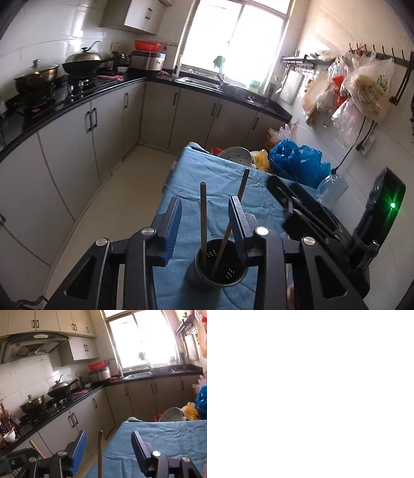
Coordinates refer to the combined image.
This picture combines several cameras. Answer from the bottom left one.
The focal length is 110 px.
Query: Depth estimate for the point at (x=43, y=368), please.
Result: Approximately 4.2 ft
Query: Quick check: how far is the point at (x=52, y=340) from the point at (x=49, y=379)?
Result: Approximately 1.9 ft
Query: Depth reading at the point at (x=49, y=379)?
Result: Approximately 4.5 ft
